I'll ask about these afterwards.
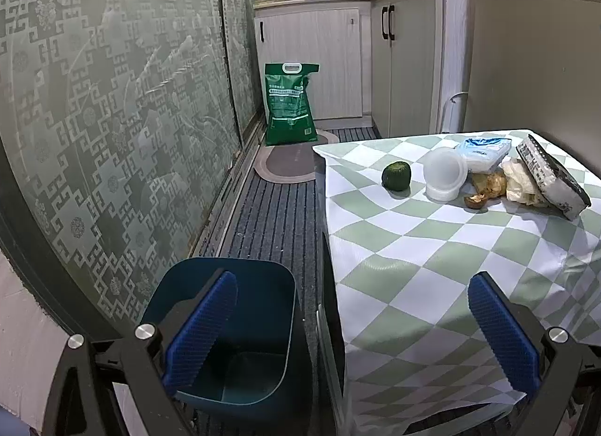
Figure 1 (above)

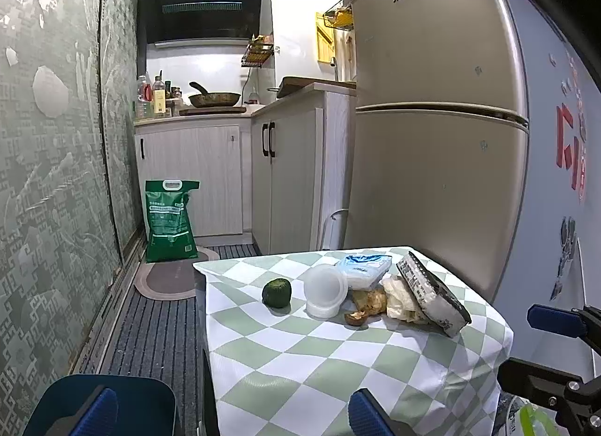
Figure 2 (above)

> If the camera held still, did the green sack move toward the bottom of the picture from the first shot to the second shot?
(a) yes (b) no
(a)
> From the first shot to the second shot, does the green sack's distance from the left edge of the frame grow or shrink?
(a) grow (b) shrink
(b)
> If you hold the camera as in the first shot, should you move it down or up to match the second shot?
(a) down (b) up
(b)
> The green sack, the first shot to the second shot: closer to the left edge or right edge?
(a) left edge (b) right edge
(a)
